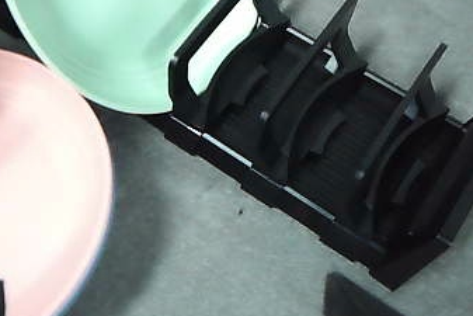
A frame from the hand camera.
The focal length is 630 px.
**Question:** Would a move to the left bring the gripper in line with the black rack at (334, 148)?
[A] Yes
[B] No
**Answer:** [B] No

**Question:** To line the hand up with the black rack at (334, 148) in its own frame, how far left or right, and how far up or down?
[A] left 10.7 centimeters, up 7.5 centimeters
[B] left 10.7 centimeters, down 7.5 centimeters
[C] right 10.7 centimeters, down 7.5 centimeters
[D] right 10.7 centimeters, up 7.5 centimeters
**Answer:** [C] right 10.7 centimeters, down 7.5 centimeters

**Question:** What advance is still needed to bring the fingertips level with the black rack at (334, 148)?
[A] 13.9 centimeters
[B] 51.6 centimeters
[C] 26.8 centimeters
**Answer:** [C] 26.8 centimeters

